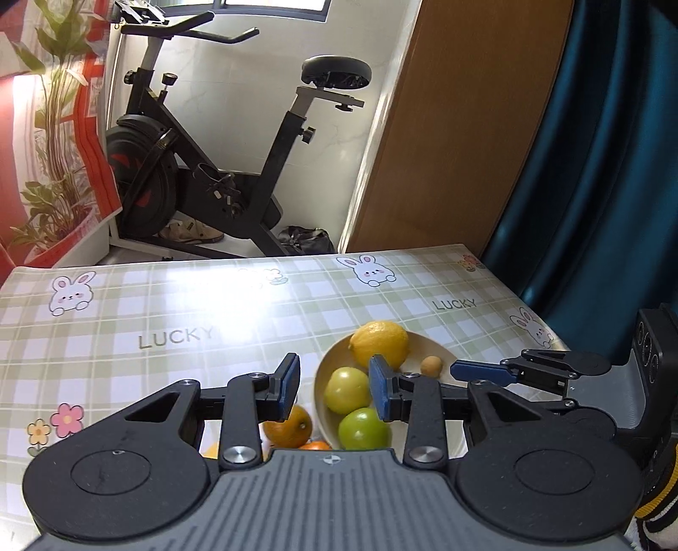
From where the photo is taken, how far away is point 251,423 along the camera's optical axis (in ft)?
0.240

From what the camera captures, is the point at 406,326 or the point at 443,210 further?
the point at 443,210

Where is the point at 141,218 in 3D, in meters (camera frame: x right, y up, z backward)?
(-0.718, 0.256, -1.024)

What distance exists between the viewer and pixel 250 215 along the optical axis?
1.029 m

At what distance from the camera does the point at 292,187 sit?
1235mm

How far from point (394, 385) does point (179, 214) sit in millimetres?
1210

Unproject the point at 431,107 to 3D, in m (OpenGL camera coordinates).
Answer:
(0.188, 0.340, -0.512)

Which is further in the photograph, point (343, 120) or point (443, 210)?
point (343, 120)

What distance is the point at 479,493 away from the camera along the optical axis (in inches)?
1.74

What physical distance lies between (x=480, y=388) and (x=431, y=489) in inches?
2.06

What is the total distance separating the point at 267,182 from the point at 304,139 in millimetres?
187

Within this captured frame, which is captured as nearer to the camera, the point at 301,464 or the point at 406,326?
the point at 301,464

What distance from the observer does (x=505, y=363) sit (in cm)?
23.3

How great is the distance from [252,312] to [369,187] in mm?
392

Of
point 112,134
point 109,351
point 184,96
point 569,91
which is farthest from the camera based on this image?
point 184,96

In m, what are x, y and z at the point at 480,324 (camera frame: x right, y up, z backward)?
(0.229, -0.059, -0.450)

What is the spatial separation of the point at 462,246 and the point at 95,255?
118.6cm

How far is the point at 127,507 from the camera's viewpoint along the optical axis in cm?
3.7

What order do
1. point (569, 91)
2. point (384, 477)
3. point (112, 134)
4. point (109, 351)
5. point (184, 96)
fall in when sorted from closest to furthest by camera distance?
point (384, 477) → point (109, 351) → point (569, 91) → point (112, 134) → point (184, 96)

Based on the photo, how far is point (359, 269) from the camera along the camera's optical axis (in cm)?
49.9

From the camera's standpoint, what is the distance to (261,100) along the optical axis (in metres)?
1.041

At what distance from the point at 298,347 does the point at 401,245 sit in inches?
17.21

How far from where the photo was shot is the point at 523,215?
0.581 m
